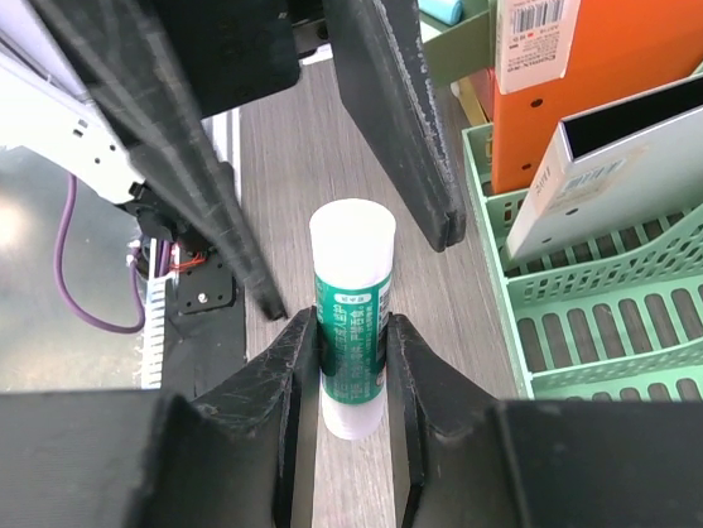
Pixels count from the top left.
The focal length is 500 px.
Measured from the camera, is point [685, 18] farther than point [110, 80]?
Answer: Yep.
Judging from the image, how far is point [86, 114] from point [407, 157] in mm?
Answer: 415 mm.
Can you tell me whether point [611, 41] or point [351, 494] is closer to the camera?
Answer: Point [611, 41].
